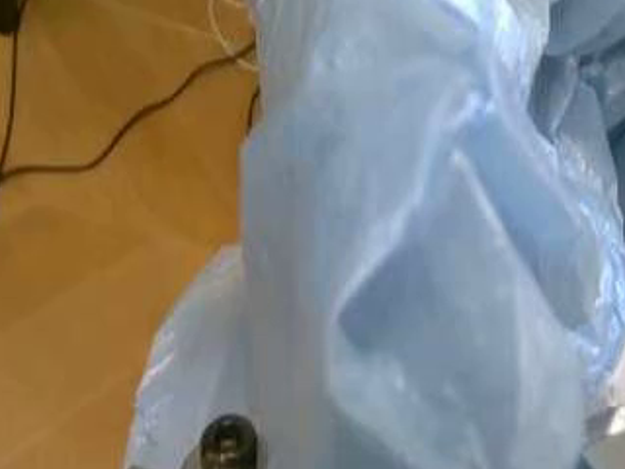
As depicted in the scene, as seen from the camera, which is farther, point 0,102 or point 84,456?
point 0,102

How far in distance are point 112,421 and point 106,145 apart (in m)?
0.392

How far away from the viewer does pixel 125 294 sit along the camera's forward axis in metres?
1.032

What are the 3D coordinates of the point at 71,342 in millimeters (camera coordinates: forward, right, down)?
(975, -360, 123)

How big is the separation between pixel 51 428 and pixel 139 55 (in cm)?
58.0

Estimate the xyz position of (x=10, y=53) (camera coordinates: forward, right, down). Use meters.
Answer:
(1.184, -0.540, -0.243)

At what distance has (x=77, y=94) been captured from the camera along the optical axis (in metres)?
1.183

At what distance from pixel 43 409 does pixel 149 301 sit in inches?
7.71

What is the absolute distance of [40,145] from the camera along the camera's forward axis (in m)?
1.115

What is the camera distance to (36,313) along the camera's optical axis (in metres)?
0.982

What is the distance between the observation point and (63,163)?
1.110 metres

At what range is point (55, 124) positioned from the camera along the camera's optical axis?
1.142 m

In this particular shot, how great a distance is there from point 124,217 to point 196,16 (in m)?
0.414

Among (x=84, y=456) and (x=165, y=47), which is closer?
(x=84, y=456)

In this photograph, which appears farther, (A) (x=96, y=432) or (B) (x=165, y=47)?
(B) (x=165, y=47)

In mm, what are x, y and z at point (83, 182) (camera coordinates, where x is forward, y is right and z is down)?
(1102, -385, -65)

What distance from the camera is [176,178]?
3.787 ft

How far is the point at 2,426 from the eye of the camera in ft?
2.948

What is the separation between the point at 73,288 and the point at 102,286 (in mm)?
43

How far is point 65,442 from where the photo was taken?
2.984ft

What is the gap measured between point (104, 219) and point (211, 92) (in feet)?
1.000
